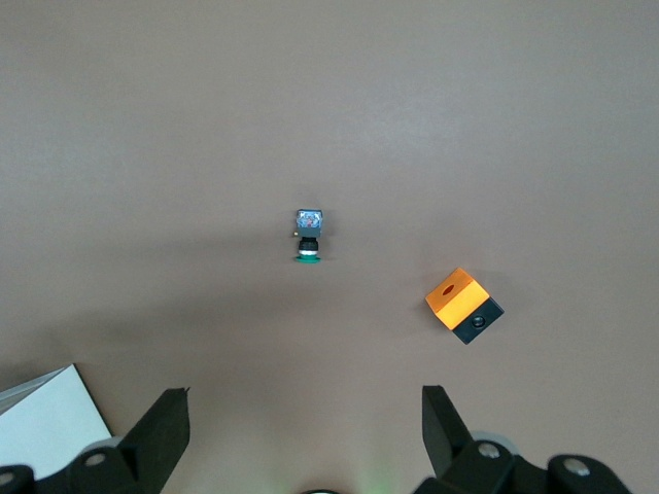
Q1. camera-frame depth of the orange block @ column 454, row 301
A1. 21.5 inches

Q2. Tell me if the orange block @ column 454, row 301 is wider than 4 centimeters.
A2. yes

